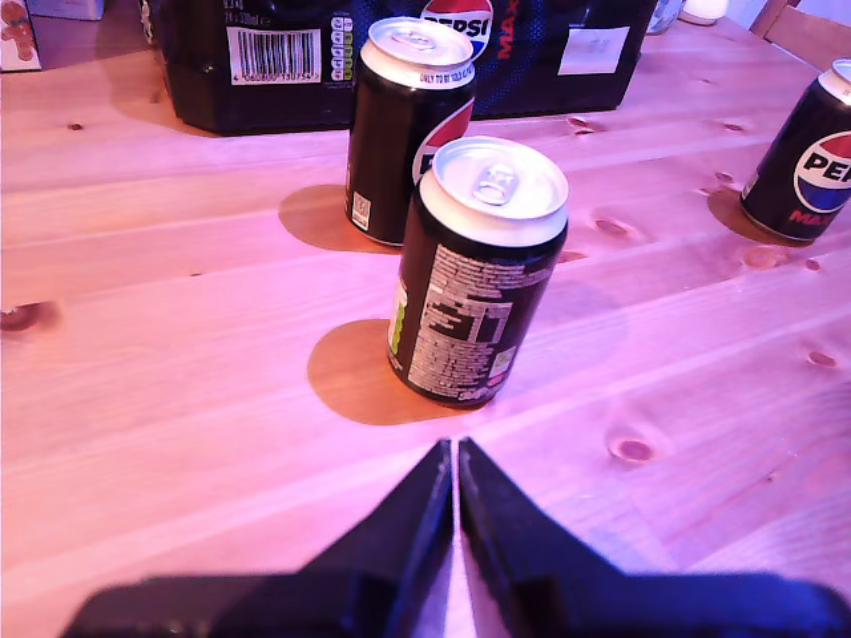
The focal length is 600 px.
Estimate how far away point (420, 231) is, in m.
0.210
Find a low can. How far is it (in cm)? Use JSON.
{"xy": [799, 189], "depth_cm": 37.7}
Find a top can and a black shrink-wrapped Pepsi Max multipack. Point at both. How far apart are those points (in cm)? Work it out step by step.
Top can: at (492, 189), depth: about 20.1 cm
Black shrink-wrapped Pepsi Max multipack: at (249, 65), depth: about 36.2 cm
Difference across the image: about 17.1 cm
Depth difference = 36.2 - 20.1 = 16.1 cm
Total distance = sqrt(difference across the image^2 + depth difference^2) = sqrt(17.1^2 + 16.1^2) = 23.5 cm
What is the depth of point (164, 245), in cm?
31.8
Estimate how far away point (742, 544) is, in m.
0.253
